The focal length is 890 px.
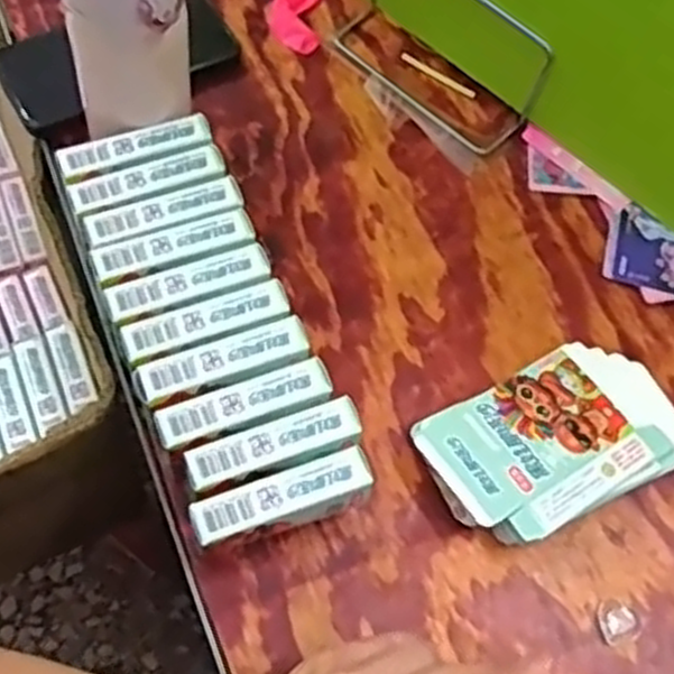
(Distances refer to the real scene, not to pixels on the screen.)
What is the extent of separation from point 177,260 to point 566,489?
0.834ft

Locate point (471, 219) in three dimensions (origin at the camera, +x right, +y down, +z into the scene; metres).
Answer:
(0.091, -0.080, 0.609)

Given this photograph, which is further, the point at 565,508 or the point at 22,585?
the point at 22,585

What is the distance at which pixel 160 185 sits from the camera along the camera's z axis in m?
0.521

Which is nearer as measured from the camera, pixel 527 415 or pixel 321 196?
pixel 527 415

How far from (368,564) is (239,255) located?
7.45 inches

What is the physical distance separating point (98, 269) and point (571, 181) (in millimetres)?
337

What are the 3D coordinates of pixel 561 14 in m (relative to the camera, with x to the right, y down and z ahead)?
(0.163, -0.235, 0.650)

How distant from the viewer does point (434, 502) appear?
52.5cm

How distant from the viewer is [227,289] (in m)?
0.497

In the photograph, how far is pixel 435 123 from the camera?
643 mm

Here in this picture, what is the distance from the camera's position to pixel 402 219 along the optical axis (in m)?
0.604

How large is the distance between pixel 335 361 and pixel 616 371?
172 millimetres

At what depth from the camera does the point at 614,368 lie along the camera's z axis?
55.9 centimetres

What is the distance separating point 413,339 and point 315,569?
0.157 meters

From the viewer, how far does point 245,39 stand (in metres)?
0.656

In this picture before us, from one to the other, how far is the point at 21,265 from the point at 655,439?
1.585 feet

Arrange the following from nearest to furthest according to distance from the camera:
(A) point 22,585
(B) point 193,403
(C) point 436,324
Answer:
(B) point 193,403
(C) point 436,324
(A) point 22,585

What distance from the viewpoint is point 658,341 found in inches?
23.01

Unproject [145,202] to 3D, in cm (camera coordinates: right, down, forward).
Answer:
(-11.3, -8.0, 51.6)

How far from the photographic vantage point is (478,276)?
59.0 cm

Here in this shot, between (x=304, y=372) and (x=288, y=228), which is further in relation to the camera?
(x=288, y=228)

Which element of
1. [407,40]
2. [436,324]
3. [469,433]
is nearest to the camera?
[469,433]
